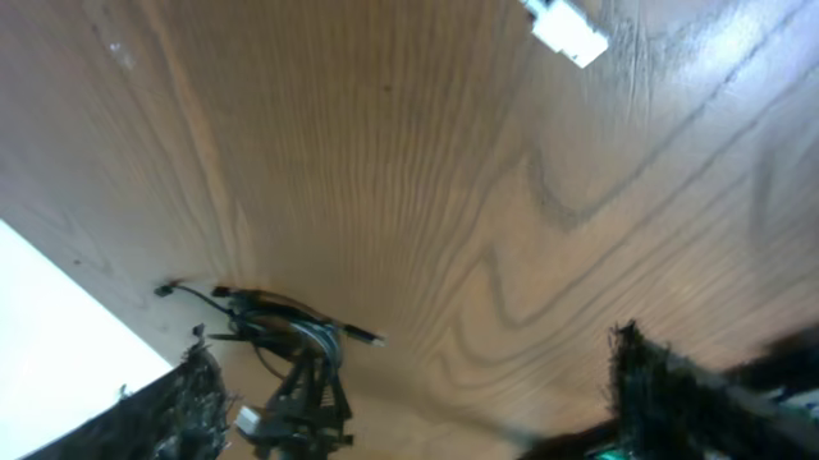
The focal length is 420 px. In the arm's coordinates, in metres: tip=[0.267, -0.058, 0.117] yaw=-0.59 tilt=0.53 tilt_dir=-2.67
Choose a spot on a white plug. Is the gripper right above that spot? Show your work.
White plug: pixel (564, 30)
Where the gripper would land: (495, 77)
Offset right in the image ≈ 0.021 m
Offset up in the image ≈ 0.024 m
Image right, in the arm's axes = (cos(yaw), sin(yaw)) = (cos(-0.59), sin(-0.59)) = (0.831, -0.556)
Image up, in the arm's axes = (-sin(yaw), cos(yaw)) = (0.556, 0.831)
Move = offset right * image right + offset up * image up = 0.021 * (0.831, -0.556) + 0.024 * (0.556, 0.831) = (0.031, 0.008) m
Target = tip + move = (0.267, -0.058) + (0.031, 0.008) = (0.298, -0.050) m
Length of the move = sqrt(0.031^2 + 0.008^2) = 0.032 m
Lined up (within 0.02 m)? 0.032 >= 0.02, so no
